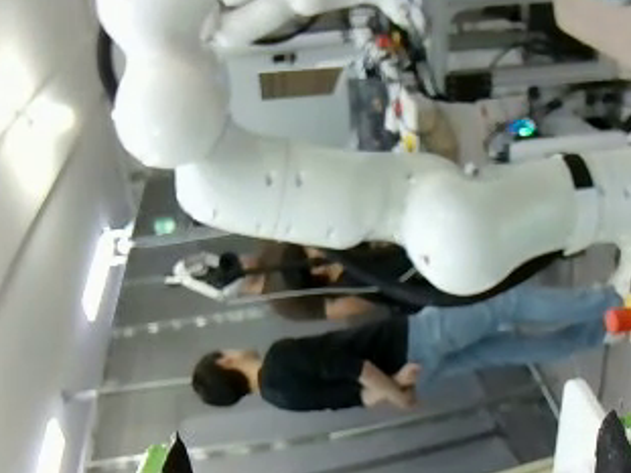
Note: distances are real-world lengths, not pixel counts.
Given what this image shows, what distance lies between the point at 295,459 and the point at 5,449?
61.85 inches

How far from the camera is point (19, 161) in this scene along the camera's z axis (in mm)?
3385

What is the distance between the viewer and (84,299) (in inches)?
160.09

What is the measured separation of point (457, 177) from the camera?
776 millimetres

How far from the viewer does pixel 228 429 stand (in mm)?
3960

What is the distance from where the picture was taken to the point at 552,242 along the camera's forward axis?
80.3 centimetres

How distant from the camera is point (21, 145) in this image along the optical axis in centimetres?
341.4

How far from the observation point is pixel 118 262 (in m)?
4.635

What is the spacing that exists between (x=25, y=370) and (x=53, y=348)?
14.33 inches

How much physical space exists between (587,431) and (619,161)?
432 millimetres

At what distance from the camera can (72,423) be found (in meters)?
3.524

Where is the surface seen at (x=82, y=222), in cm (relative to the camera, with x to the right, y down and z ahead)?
(-138.2, -8.7, 426.4)

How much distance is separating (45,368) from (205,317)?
1238mm

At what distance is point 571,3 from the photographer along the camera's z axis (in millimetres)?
850

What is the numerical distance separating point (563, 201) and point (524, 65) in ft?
5.529

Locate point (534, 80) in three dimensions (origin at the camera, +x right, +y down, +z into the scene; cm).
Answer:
(71.4, -51.7, 233.7)

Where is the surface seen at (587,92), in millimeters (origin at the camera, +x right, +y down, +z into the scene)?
(1004, -542, 2609)
